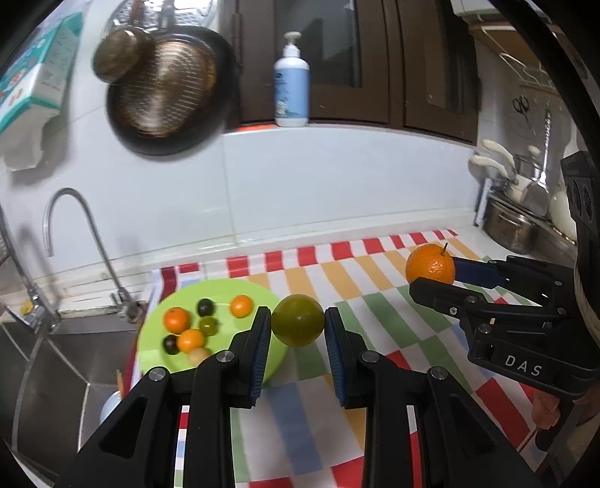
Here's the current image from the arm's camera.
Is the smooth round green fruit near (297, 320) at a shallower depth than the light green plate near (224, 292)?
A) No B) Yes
B
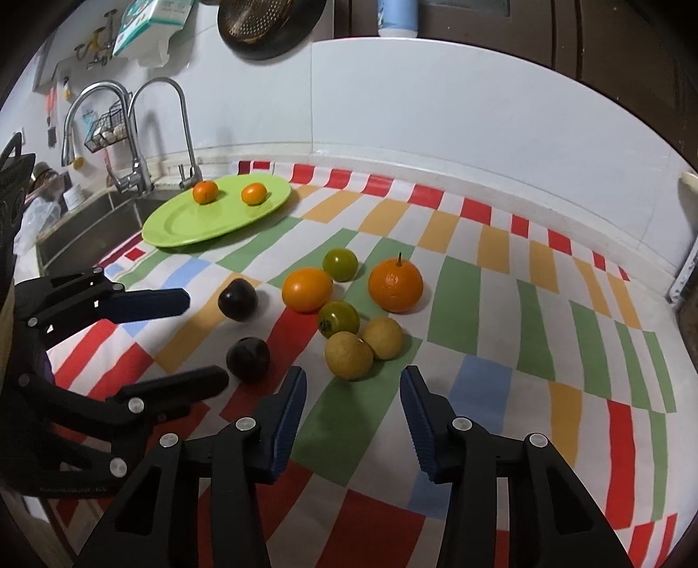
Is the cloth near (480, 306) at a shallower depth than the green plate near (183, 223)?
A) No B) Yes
B
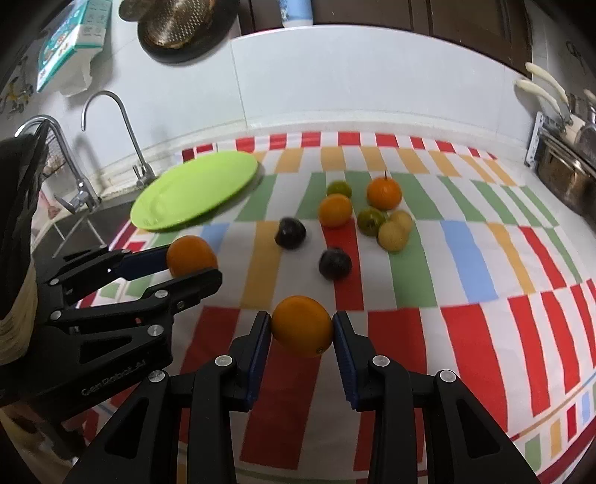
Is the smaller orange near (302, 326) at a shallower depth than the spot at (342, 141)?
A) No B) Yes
B
